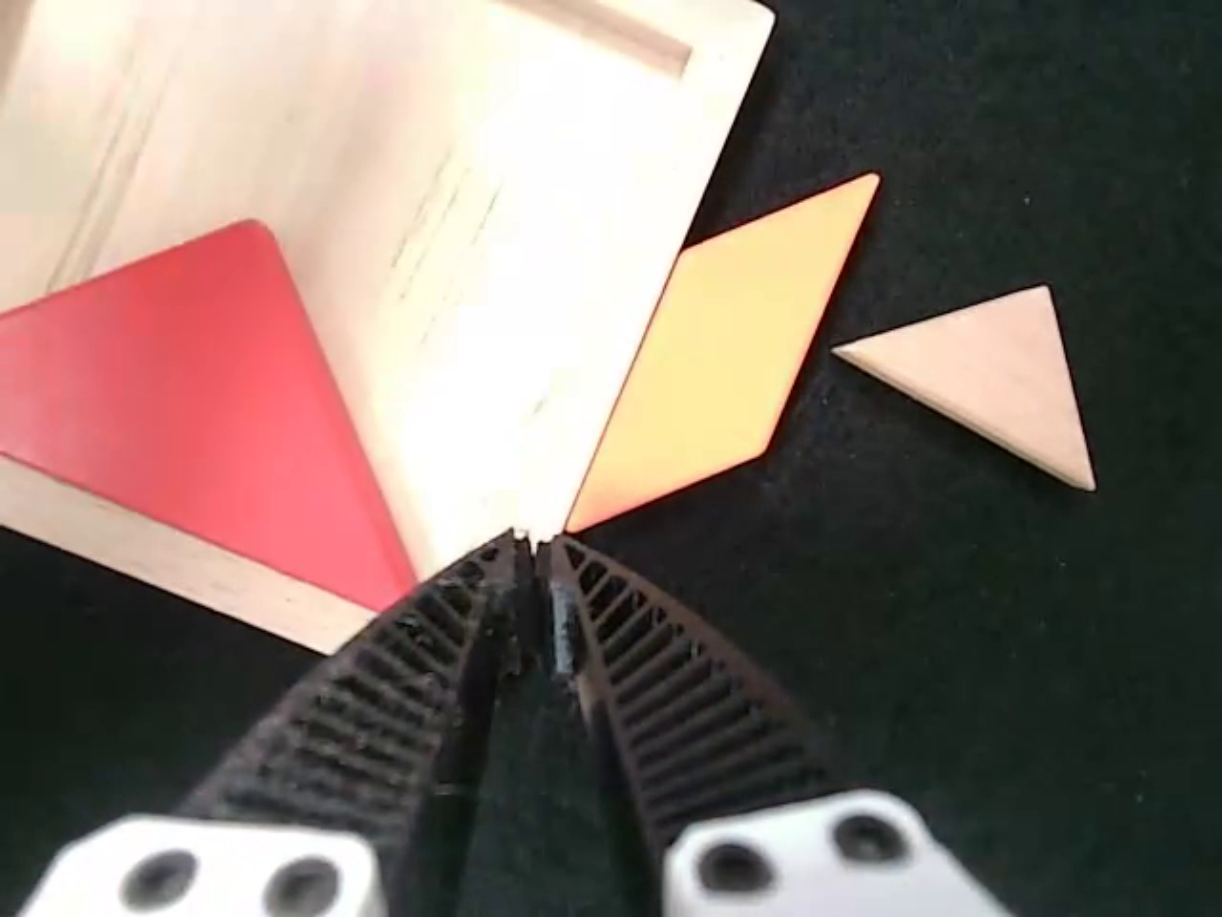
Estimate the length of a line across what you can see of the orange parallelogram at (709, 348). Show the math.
True span ≈ 2.5 cm
Edges: (651, 323), (793, 384)
Span in pixels = sqrt((793 - 651)^2 + (384 - 323)^2) = 155 px
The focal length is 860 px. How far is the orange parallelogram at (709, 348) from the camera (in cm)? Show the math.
Depth = focal length * true span / span in pixels = 860 * 2.5 / 155 = 13.9 cm
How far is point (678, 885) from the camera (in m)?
0.073
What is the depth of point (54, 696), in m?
0.142
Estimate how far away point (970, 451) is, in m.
0.148
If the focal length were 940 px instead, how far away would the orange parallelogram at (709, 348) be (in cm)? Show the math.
Depth = focal length * true span / span in pixels = 940 * 2.5 / 155 = 15.2 cm
